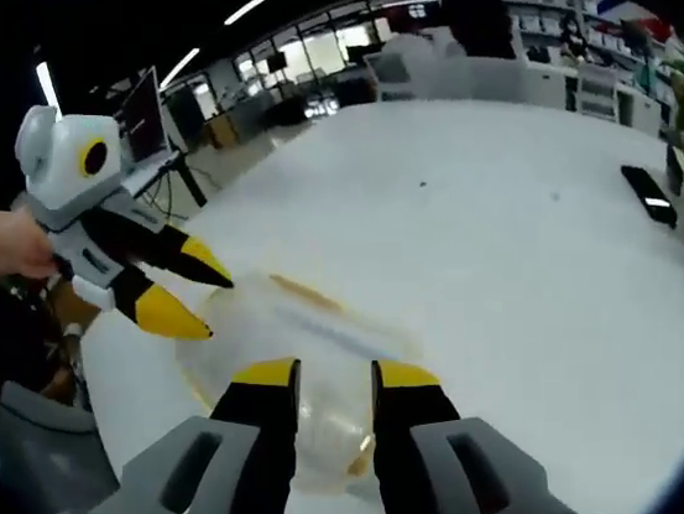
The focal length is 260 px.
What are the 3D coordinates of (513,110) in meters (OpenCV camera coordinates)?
(0.503, -0.410, 0.548)

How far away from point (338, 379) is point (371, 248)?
0.160 m

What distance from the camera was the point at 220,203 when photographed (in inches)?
21.79

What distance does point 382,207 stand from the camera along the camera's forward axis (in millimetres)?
364

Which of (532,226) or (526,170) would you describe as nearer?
(532,226)

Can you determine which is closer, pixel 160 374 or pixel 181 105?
pixel 160 374

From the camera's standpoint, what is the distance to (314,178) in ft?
1.625

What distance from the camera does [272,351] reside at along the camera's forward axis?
0.788 ft

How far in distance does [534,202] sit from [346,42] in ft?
17.427

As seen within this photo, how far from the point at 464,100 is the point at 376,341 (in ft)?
2.769

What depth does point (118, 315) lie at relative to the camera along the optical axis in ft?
1.172

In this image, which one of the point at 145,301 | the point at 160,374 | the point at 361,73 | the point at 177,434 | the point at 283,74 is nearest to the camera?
the point at 177,434

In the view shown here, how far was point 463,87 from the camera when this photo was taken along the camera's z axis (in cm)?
71.5

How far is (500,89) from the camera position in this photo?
64.4 cm

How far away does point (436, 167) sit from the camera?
1.336 feet

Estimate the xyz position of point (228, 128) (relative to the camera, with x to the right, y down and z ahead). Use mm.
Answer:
(-2185, -2478, 4284)

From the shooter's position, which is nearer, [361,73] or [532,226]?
[532,226]

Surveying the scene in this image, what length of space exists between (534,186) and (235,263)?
1.527 ft

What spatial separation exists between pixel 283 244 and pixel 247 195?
9.56 inches

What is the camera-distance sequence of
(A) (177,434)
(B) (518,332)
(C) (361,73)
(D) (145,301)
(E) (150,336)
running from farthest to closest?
(C) (361,73), (E) (150,336), (B) (518,332), (D) (145,301), (A) (177,434)

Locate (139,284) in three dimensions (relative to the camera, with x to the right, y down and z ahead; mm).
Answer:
(-120, 18, 122)

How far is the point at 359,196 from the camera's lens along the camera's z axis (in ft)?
1.320

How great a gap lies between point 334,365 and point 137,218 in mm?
201
